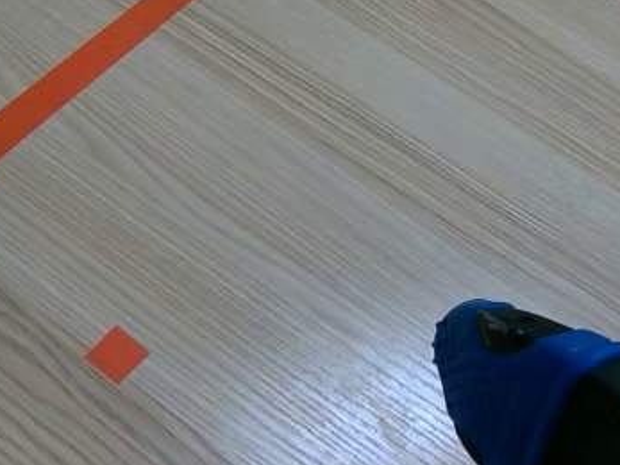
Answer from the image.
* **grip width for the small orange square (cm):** 2
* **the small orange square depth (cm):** 30
